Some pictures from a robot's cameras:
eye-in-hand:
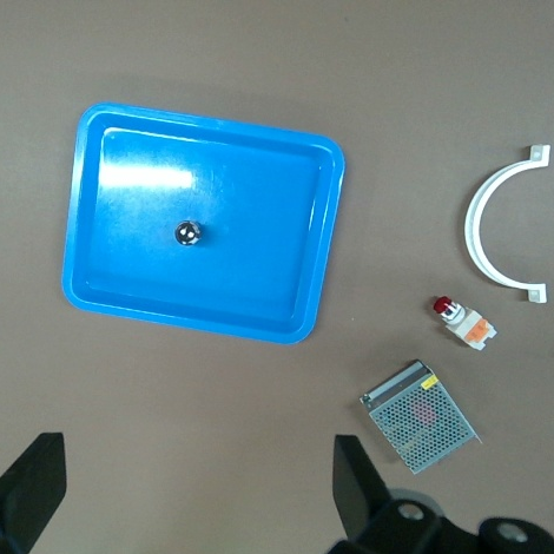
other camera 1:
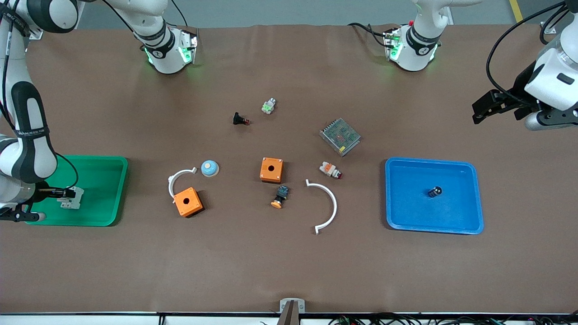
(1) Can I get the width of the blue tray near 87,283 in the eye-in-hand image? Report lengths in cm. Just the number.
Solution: 33.7
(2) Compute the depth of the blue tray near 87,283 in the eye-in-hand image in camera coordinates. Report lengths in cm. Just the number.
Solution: 62.0
